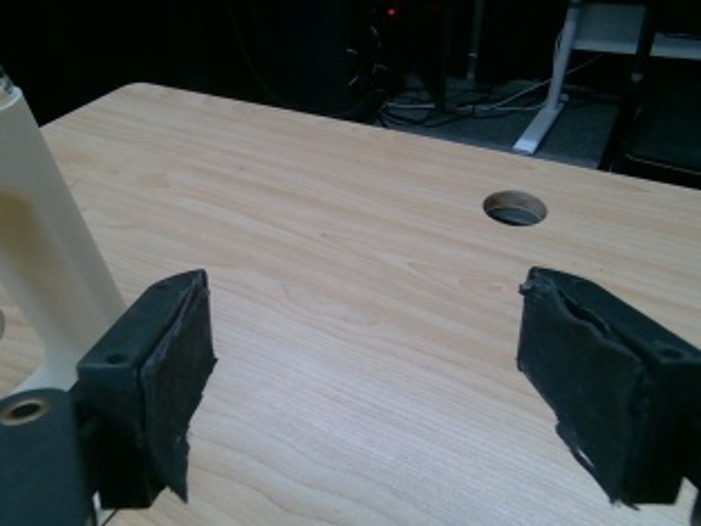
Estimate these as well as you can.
farther from camera (pixel x=592, y=305 vs pixel x=511, y=444) = Pixel x=511, y=444
deeper of pixel x=659, y=104 and pixel x=314, y=475 = Pixel x=659, y=104
estimated depth of pixel x=402, y=484 = 241 mm
pixel x=341, y=269 observed depth = 359 mm
depth of pixel x=66, y=77 = 1330 mm
line length pixel x=659, y=104 to pixel x=511, y=444 = 1079 mm
